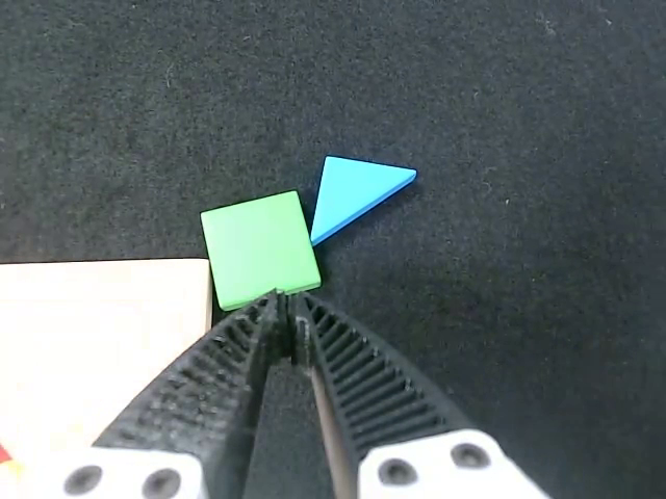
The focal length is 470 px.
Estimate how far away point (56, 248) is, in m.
0.173
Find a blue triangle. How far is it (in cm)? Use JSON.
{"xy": [355, 186], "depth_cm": 17.4}
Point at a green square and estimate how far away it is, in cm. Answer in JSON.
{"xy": [257, 239], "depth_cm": 16.6}
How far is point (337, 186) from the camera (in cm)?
17.3
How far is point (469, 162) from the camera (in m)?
0.187
